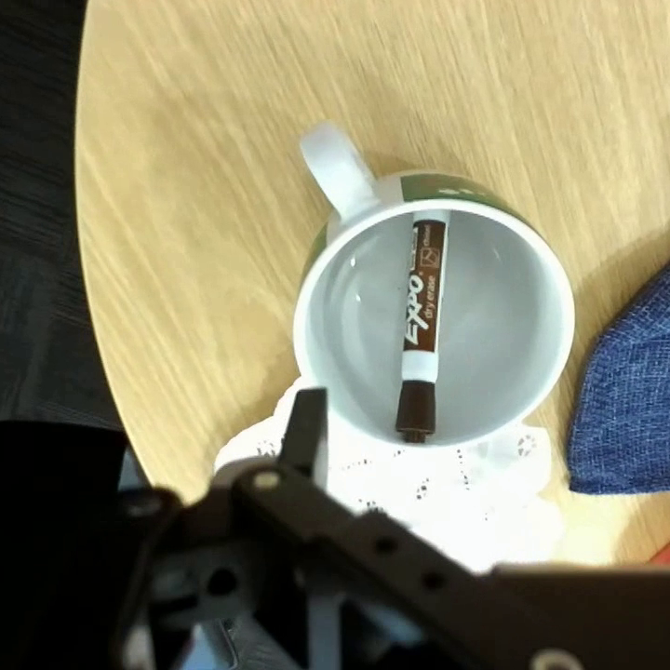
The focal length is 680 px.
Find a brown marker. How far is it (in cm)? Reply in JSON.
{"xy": [419, 352], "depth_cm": 29.3}
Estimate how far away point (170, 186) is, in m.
0.337
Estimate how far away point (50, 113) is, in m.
1.000
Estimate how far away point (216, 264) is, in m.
0.355
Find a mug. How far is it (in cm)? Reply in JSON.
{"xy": [506, 310], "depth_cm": 34.4}
